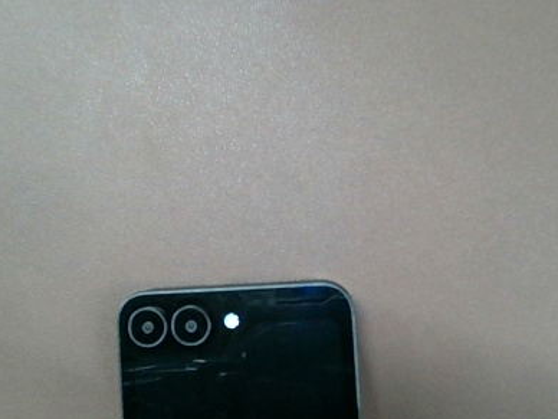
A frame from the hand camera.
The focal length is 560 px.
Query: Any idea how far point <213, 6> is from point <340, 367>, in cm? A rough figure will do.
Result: Around 12 centimeters.
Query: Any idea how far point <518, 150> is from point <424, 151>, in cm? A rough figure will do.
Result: Around 3 centimeters.
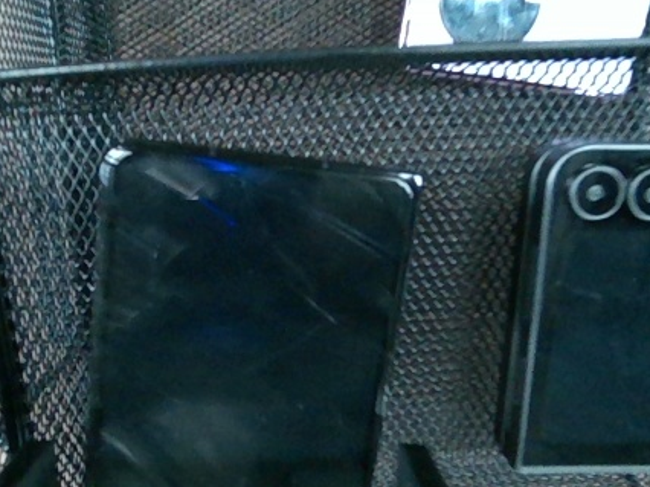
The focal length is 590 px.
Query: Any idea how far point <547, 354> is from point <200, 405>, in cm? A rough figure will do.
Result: Around 8 centimeters.
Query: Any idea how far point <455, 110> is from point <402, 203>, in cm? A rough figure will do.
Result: Around 4 centimeters.
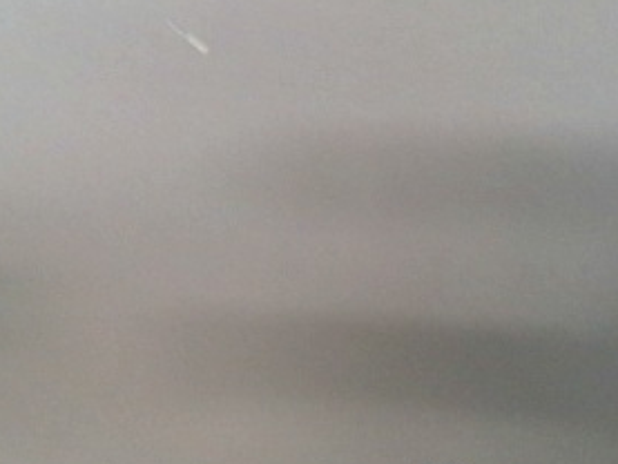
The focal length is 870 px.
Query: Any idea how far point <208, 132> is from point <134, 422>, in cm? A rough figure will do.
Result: Around 13 centimeters.
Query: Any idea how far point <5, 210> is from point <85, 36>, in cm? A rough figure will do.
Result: Around 8 centimeters.
